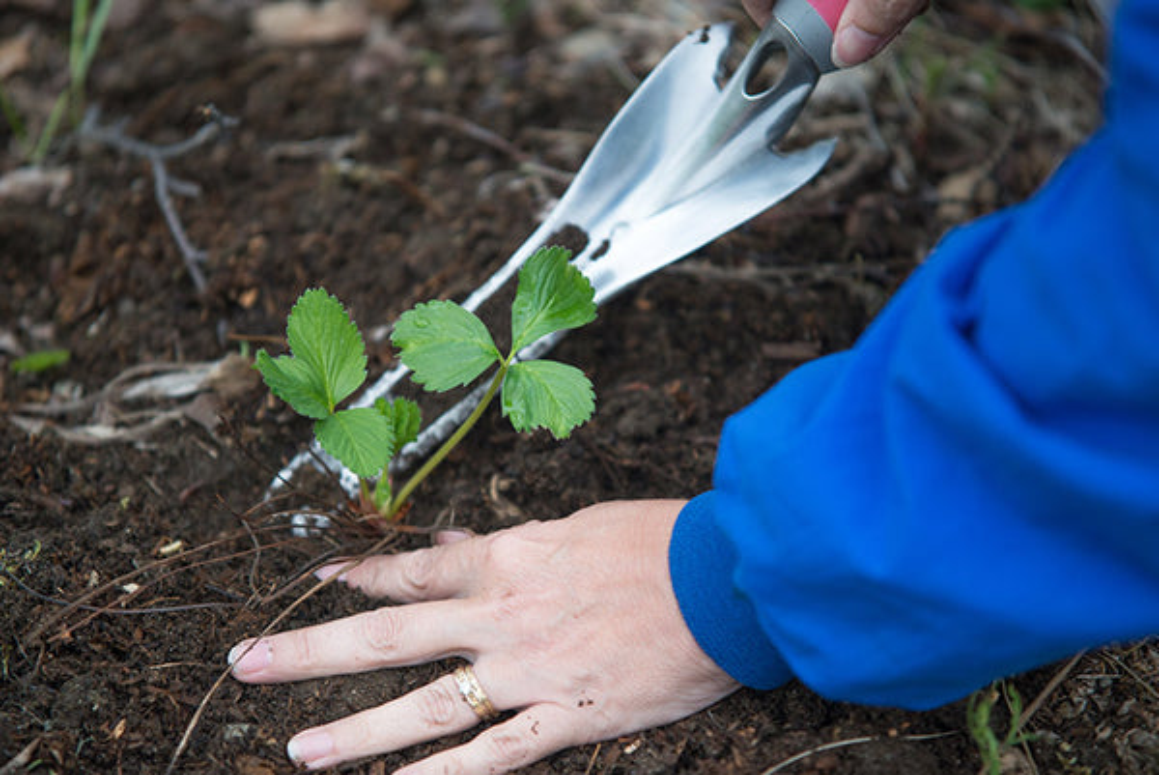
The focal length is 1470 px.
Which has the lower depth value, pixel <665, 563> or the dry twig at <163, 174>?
Pixel <665, 563>
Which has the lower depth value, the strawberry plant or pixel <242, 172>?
The strawberry plant
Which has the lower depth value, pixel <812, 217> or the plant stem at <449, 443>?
The plant stem at <449, 443>
